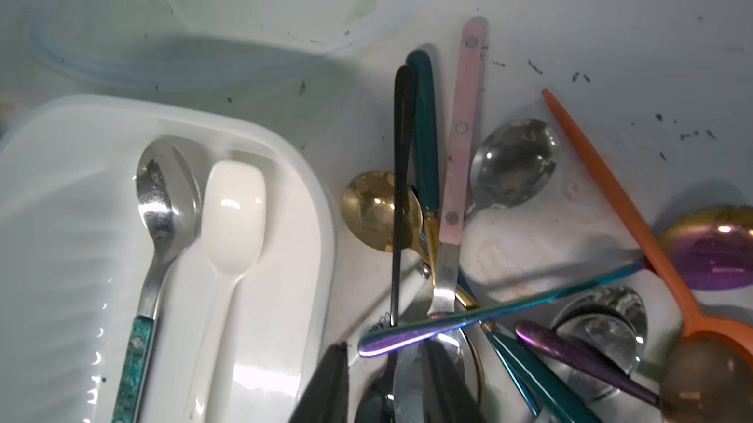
Would a rule saying the gripper must be to the right of the orange plastic spoon at (635, 221), in the camera's view, be satisfied?
[A] yes
[B] no
[B] no
Suppose a robot drags the iridescent purple bowl at (726, 248) a little to the left. Relative to the image, is that away from the centre or toward the centre?
[A] toward the centre
[B] away from the centre
[A] toward the centre
Keeping the orange plastic spoon at (635, 221) visible while masking the pink handle at (460, 152), from which side of the image should a card slide in: right or left?
[A] right
[B] left
[B] left
